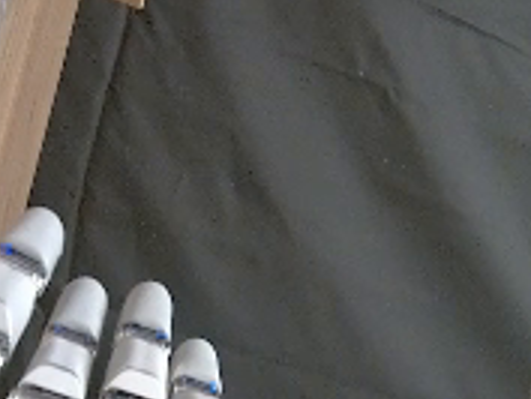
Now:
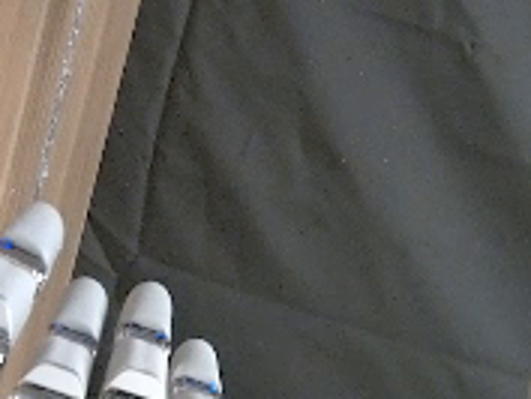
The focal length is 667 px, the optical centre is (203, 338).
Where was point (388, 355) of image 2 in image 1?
[320, 395]
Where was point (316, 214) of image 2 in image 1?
[247, 255]
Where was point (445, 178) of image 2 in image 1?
[373, 221]
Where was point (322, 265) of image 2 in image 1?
[254, 305]
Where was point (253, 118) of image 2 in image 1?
[183, 159]
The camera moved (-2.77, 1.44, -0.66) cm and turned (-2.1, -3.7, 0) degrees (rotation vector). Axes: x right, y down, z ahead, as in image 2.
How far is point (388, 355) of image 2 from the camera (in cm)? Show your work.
In image 1: (320, 395)
Lens distortion: small
Corrected for the turn = (320, 395) rotated by (2.1, 3.7, 0) degrees = (365, 371)
Shift in x = 365 - 388 = -23 px
Pixels from centre = 365 - 203 = 162 px
Depth = (focal length * move right - pixels from centre * move ahead) / shift = (667 * (-2.77) - 162 * (-0.66)) / (-23) = (-1847.59 - (-106.92)) / (-23) = -1740.67 / (-23) = 75.7 cm
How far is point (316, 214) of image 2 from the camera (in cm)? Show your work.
In image 1: (247, 255)
Lens distortion: small, but non-square pixels can throw off triangulation
Depth ≈ 72.3 cm
